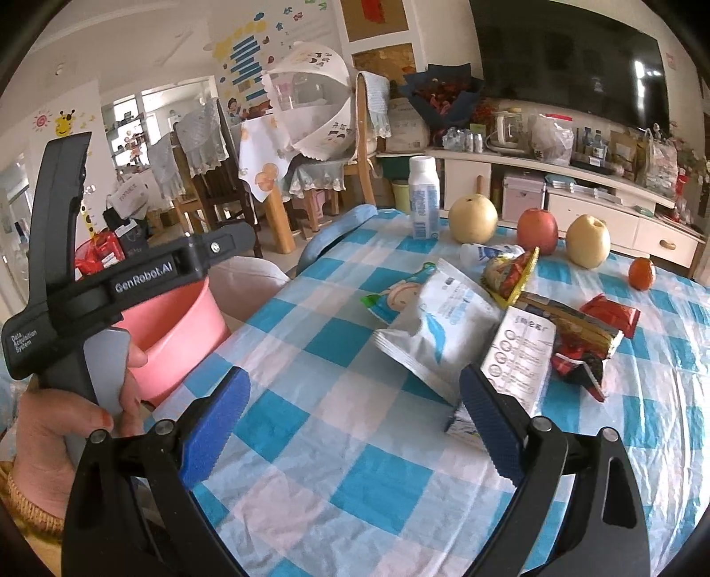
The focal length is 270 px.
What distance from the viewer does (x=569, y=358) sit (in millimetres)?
175

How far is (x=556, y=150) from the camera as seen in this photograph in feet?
2.90

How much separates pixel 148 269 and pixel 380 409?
193 mm

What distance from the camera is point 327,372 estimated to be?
251 millimetres

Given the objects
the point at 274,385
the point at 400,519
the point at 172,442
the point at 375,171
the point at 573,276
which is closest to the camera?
the point at 172,442

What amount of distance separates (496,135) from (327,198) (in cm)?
121.2

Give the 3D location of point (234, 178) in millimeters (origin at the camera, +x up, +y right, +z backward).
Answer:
(598, -634, -1223)

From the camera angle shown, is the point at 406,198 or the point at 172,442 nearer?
the point at 172,442

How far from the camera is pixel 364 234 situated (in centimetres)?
48.9

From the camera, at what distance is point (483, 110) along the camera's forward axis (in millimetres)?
1110

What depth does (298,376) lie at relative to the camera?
25.0cm

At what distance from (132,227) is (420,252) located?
310.5cm

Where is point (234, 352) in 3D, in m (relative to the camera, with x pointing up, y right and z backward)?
(-0.067, -0.140, -0.287)

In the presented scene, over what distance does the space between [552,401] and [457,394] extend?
91mm

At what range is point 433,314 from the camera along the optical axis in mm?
238

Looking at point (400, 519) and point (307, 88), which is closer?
point (400, 519)

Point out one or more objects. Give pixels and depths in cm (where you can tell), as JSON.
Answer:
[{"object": "white pouch", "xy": [439, 329], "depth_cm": 22.6}, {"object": "printed white packet", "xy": [519, 355], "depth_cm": 19.0}, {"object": "milk bottle", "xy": [424, 200], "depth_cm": 39.6}, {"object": "small orange", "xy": [642, 273]}, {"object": "apple", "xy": [537, 231], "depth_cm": 33.2}]

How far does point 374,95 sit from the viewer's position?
3.668ft
